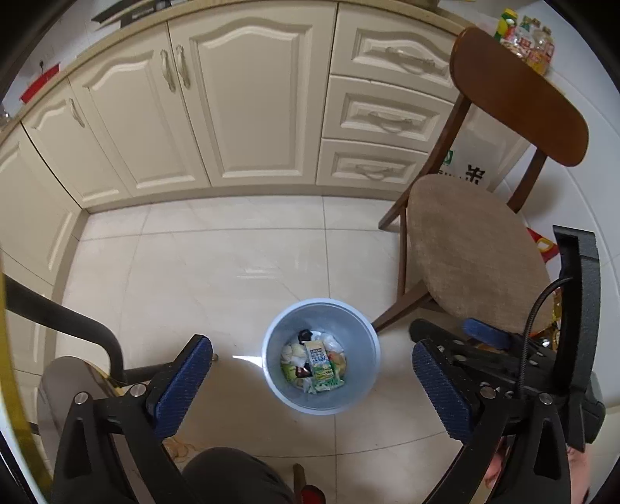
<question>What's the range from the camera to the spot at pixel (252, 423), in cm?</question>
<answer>The spot at pixel (252, 423) sits about 62.5 cm away.</answer>
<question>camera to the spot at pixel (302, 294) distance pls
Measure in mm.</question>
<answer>Close to 810 mm.</answer>
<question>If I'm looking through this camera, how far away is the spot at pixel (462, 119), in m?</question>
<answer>Around 0.395 m.</answer>
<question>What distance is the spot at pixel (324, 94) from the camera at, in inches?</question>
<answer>21.3 in, roughly.</answer>
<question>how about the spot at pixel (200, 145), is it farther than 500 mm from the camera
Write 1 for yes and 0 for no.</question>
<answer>1</answer>
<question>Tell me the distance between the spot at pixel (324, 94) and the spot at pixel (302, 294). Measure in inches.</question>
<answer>That's roughly 24.4 in.</answer>
